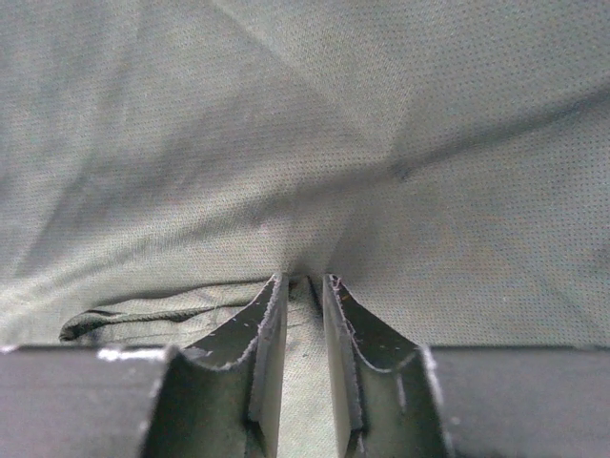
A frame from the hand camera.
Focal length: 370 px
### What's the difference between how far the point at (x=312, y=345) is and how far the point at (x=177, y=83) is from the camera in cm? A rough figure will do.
About 4 cm.

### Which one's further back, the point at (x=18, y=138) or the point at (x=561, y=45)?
The point at (x=18, y=138).

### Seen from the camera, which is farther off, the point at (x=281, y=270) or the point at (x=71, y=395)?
The point at (x=281, y=270).

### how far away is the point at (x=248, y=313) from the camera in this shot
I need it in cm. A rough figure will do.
About 10 cm.

